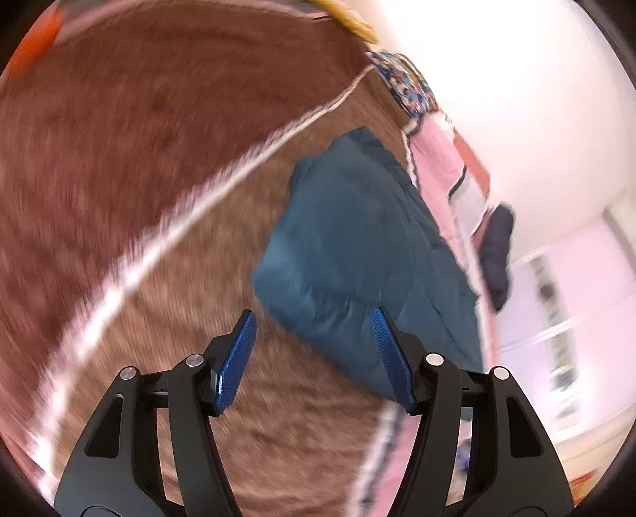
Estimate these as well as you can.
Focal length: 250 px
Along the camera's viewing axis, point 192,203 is 17.6 centimeters out.
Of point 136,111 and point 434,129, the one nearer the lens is point 136,111.
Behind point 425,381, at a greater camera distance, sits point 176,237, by 9.0 centimeters.
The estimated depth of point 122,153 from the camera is 13.9 centimeters.
